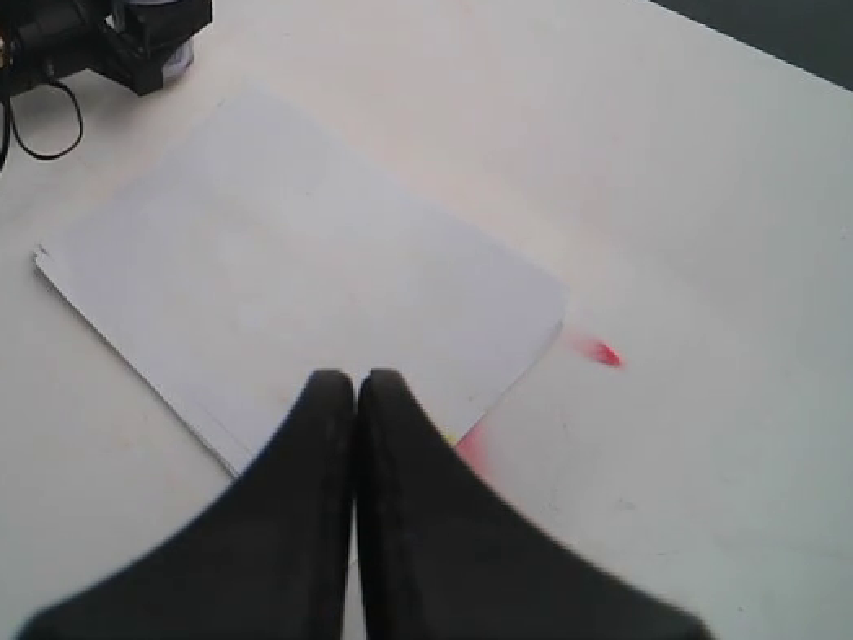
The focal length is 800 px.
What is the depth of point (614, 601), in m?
0.059
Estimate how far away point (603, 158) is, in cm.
59.0
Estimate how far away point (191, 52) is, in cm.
66.5
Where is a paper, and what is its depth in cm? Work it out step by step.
Position in the image: (267, 258)
Endpoints: (177, 412), (407, 193)
Apparent span = √((407 - 177)² + (412 - 193)²) = 318 px
True span ≈ 22.3 cm
Distance = focal length × true span / apparent span = 800 × 22.3 / 318 = 56.1 cm
